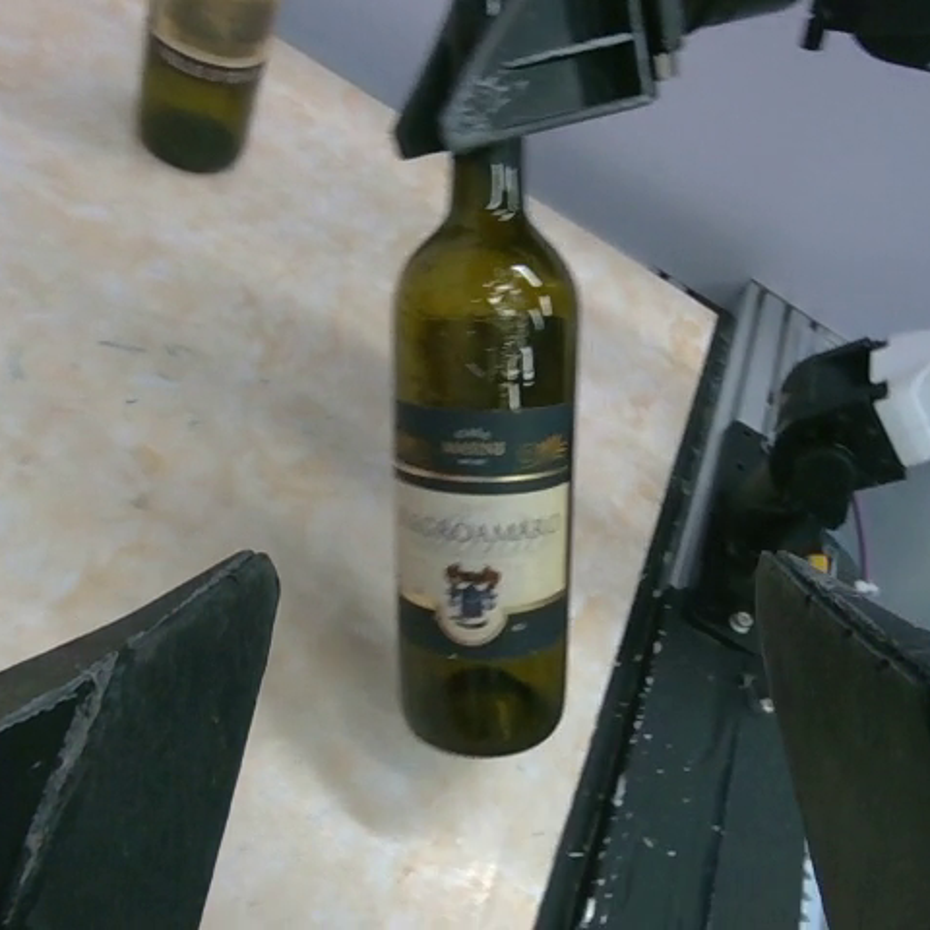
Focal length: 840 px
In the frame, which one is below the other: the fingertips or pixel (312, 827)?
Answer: pixel (312, 827)
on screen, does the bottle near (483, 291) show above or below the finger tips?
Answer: above
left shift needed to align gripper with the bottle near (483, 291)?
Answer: yes
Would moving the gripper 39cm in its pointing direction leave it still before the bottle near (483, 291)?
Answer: no
